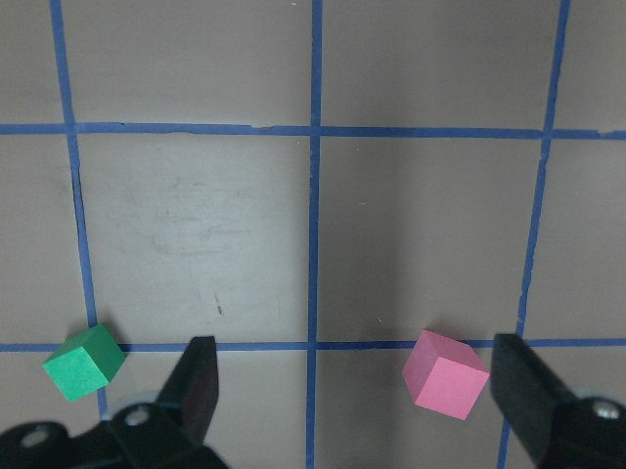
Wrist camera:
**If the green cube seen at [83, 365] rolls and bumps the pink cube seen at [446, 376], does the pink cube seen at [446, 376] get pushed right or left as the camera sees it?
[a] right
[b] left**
[a] right

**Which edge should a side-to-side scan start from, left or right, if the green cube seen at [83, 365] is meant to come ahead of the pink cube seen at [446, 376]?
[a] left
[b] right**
[a] left

